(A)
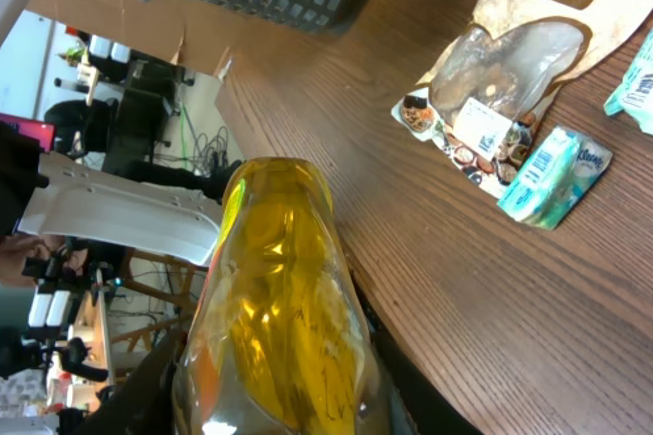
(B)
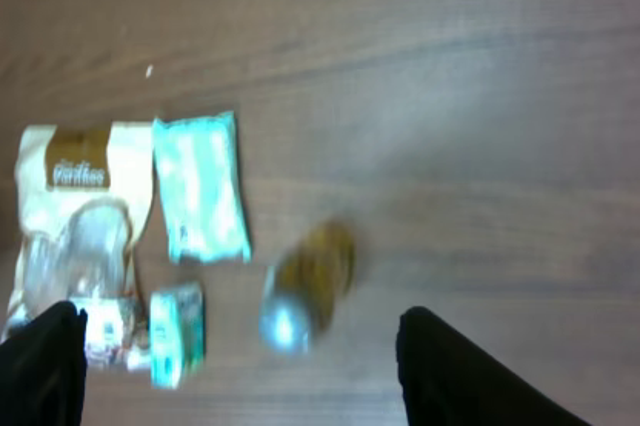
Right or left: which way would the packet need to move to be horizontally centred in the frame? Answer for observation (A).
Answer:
left
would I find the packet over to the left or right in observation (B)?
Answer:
left
